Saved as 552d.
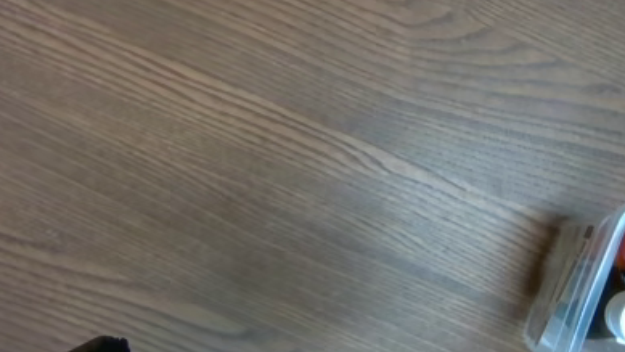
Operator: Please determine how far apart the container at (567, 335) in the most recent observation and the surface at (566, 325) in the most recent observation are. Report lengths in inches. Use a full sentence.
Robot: The estimated distance from the surface at (566, 325) in the most recent observation to the container at (567, 335) in the most recent observation is 0.3in.
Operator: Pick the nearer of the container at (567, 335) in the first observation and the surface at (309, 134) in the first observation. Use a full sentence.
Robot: Out of the container at (567, 335) in the first observation and the surface at (309, 134) in the first observation, closest to the camera is the container at (567, 335) in the first observation.
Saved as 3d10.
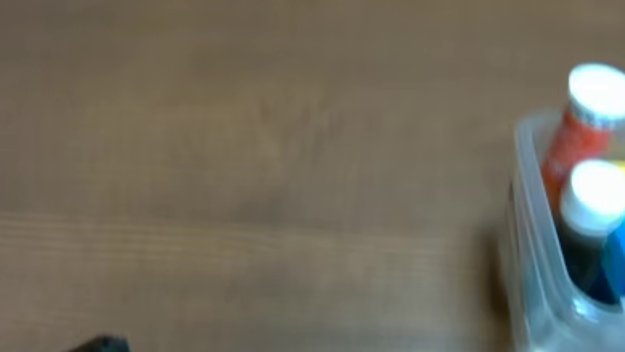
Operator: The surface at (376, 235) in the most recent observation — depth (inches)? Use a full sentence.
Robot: The surface at (376, 235) in the most recent observation sits 13.9in from the camera.
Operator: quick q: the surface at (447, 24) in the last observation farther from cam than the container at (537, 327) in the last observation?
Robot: yes
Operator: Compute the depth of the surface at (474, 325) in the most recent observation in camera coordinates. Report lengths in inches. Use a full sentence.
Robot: The picture puts the surface at (474, 325) in the most recent observation at a depth of 12.1in.
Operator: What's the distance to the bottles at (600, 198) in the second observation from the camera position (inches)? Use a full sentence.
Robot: Measured from the camera, the bottles at (600, 198) in the second observation is 8.9in away.
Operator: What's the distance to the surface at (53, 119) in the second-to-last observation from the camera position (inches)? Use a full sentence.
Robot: The surface at (53, 119) in the second-to-last observation sits 16.1in from the camera.
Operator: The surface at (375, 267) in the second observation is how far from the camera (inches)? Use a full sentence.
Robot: In camera coordinates, the surface at (375, 267) in the second observation has a depth of 13.3in.
